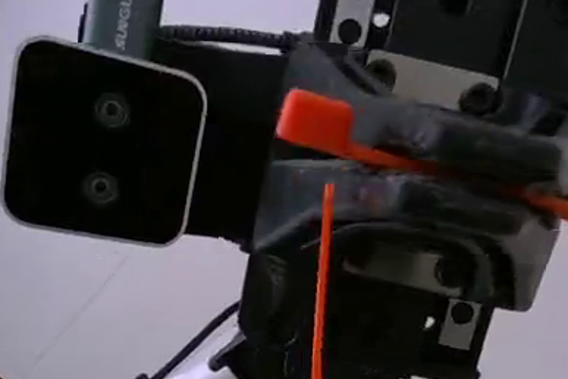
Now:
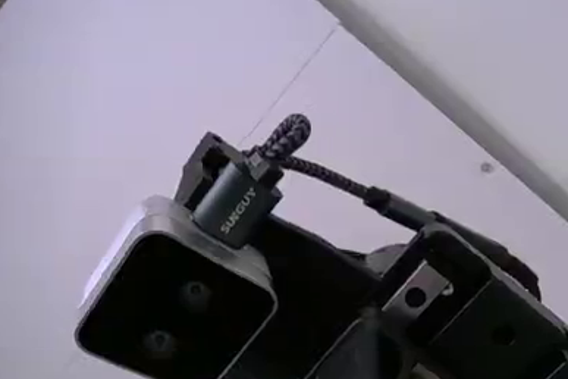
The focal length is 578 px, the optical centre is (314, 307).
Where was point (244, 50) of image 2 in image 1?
[270, 1]
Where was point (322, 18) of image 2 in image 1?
out of view
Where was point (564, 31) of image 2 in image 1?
out of view
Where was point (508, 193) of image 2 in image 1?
hidden
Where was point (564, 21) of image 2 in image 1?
out of view
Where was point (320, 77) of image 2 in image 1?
hidden
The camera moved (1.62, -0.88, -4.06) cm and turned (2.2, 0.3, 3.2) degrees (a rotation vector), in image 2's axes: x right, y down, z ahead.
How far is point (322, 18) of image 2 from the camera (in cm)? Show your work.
Same point in image 1: out of view, so can't triangulate
Estimated depth ≈ 83.8 cm
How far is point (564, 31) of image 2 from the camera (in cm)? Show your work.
Same point in image 1: out of view, so can't triangulate
Estimated depth ≈ 56.6 cm
